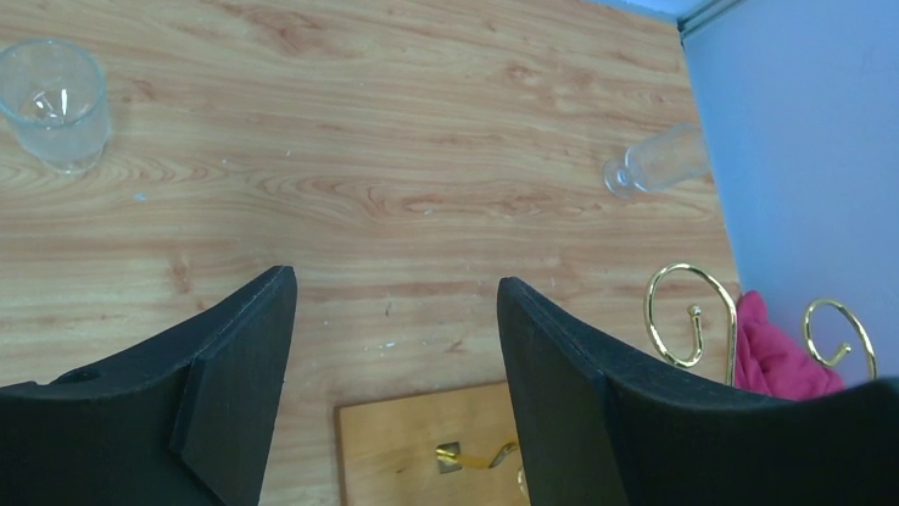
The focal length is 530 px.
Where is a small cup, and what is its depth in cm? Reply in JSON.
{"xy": [48, 92], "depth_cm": 41.1}
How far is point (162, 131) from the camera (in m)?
0.488
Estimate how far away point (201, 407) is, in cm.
8.1
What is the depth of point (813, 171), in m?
0.756
